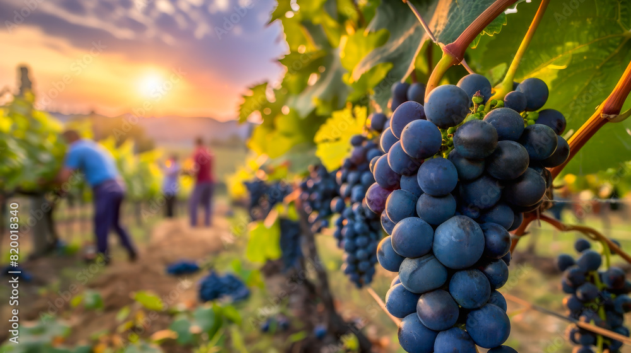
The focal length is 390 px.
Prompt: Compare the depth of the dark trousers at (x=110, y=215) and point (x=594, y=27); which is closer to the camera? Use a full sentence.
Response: Comparing how far the dark trousers at (x=110, y=215) and point (x=594, y=27) are from the camera, the nearer is point (x=594, y=27).

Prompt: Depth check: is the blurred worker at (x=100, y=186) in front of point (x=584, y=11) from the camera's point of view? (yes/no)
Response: No

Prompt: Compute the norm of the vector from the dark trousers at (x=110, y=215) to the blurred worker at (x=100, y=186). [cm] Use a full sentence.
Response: The real-world distance between the dark trousers at (x=110, y=215) and the blurred worker at (x=100, y=186) is approximately 36 centimetres.

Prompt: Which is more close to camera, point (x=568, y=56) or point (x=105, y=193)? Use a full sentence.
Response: In the comparison between point (x=568, y=56) and point (x=105, y=193), the closer to the camera is point (x=568, y=56).

